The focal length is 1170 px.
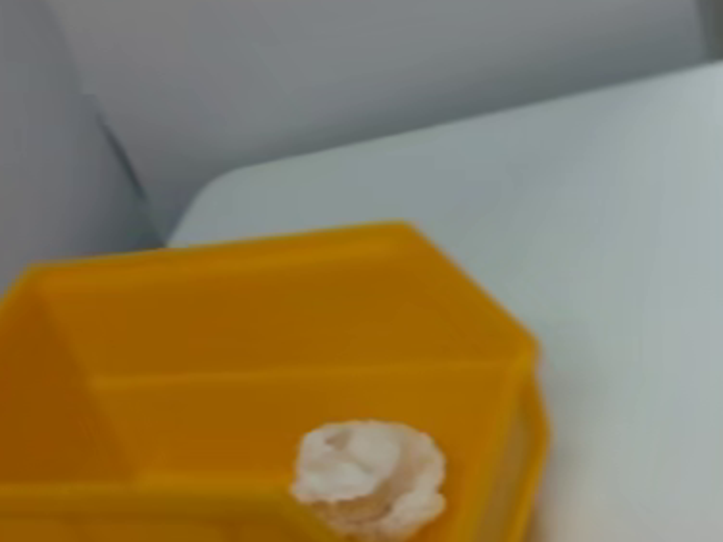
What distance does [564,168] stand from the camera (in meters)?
0.665

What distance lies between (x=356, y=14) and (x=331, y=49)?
0.029 meters

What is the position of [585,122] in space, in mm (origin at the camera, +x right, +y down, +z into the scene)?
(130, -86, 701)

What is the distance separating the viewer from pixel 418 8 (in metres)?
0.753

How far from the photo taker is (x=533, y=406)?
436mm

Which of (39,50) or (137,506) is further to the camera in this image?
(39,50)

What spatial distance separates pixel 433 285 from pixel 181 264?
10.5cm

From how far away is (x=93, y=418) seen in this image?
519 mm

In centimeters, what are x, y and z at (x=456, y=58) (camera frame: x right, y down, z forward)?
(6.0, -13.6, 76.8)

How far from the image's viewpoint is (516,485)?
419mm

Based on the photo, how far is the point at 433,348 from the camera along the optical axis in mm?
448

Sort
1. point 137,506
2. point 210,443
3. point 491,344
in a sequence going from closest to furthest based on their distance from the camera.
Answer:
point 137,506 → point 491,344 → point 210,443

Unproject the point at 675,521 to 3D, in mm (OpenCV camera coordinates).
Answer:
(114, 92, 430)

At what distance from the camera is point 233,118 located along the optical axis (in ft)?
2.665

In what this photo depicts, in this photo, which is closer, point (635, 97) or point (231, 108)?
point (635, 97)

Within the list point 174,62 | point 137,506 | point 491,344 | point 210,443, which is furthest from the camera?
point 174,62

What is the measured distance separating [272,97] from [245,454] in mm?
353

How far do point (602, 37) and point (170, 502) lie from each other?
50.2 centimetres

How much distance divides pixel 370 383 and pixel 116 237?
385mm

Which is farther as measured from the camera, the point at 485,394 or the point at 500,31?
the point at 500,31

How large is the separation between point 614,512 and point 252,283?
0.163 meters

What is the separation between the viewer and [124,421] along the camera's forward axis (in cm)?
52.4

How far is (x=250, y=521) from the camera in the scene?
34.0 cm
